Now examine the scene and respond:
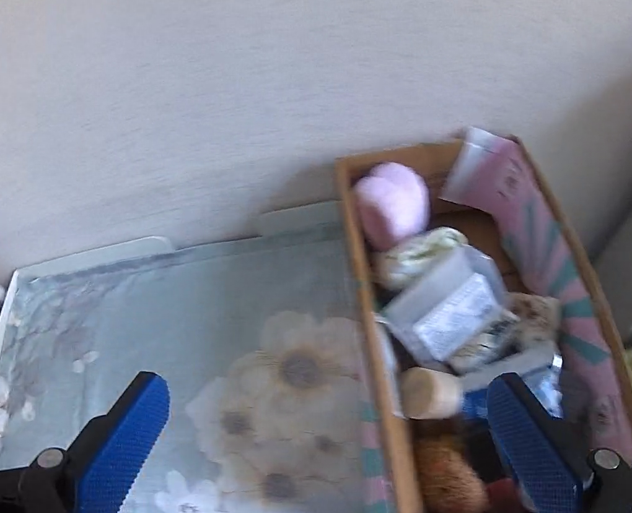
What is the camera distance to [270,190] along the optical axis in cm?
36.5

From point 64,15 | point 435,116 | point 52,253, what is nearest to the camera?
point 64,15

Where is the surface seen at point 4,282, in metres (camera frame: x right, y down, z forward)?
(-0.456, 0.035, 0.422)

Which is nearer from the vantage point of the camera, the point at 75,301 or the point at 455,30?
the point at 455,30

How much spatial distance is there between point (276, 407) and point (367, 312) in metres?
0.134

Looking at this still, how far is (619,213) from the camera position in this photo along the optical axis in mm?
384

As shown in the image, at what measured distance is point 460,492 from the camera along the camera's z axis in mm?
194

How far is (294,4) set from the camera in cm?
22.6

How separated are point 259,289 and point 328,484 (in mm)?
194

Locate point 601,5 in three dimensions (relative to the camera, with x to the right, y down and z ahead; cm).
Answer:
(23.4, -21.1, 19.7)

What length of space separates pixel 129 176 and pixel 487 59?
0.336 meters

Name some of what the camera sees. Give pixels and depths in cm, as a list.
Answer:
- floral tablecloth (176, 340): 35.5 cm

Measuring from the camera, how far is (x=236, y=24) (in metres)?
0.236

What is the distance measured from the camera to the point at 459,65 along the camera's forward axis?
26.3cm

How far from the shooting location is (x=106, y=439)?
70mm

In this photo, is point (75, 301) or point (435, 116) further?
point (75, 301)

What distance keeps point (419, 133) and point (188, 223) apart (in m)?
0.249

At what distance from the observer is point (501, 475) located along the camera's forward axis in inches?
7.58
